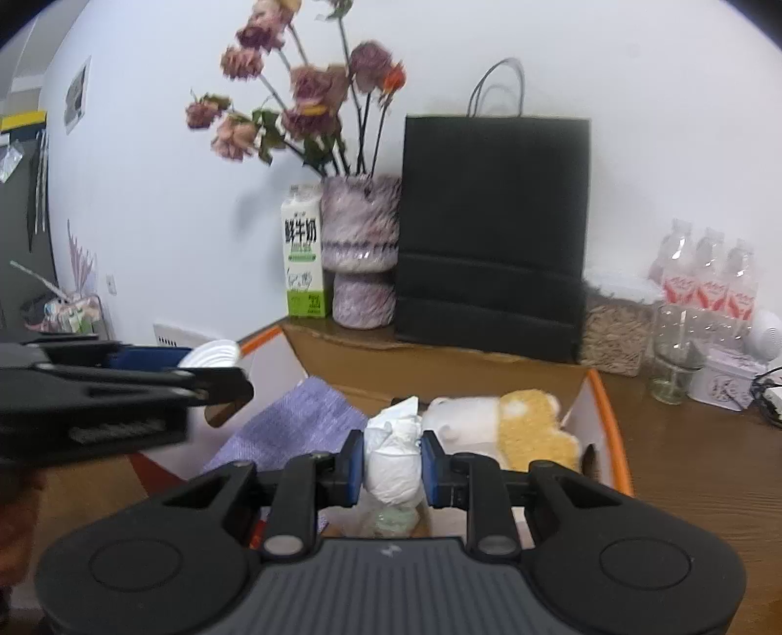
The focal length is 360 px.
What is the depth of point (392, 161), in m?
0.552
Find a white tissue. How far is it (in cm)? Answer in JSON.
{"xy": [392, 435], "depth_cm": 12.3}
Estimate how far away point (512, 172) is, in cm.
39.2
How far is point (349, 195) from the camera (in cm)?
48.1
